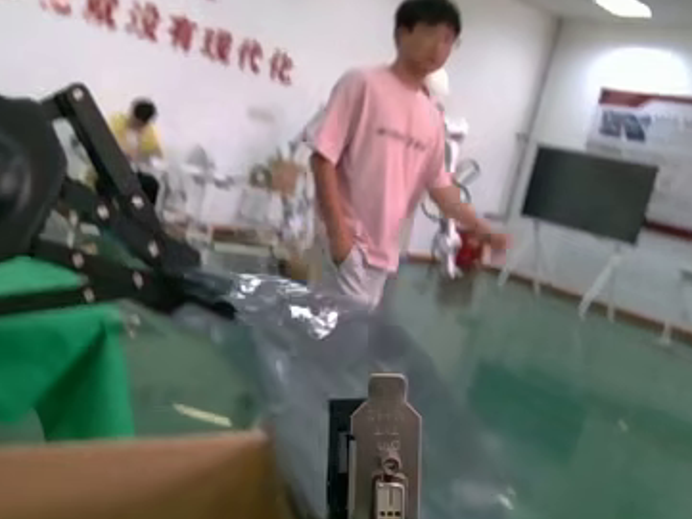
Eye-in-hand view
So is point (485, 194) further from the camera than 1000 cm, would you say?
No
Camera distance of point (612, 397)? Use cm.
Its depth is about 471.3 cm.
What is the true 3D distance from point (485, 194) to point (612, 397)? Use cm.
They're about 422.7 cm apart.
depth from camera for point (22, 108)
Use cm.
The depth is 31.1 cm.
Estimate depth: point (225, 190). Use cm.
It's about 628.5 cm away.
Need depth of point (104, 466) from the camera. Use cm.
Roughly 60.6 cm.
